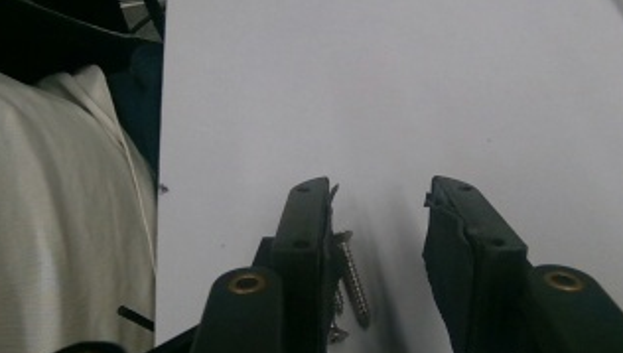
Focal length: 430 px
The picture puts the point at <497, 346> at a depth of 6.8 cm.
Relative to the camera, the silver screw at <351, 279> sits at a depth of 11.1 cm.
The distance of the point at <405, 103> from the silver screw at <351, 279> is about 5.9 cm.
